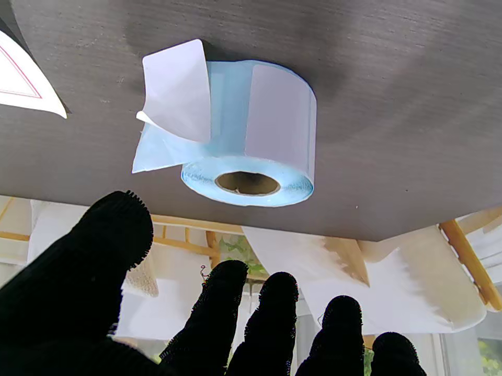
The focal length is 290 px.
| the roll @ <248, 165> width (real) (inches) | 4.0 |
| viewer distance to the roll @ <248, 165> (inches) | 6.2 |
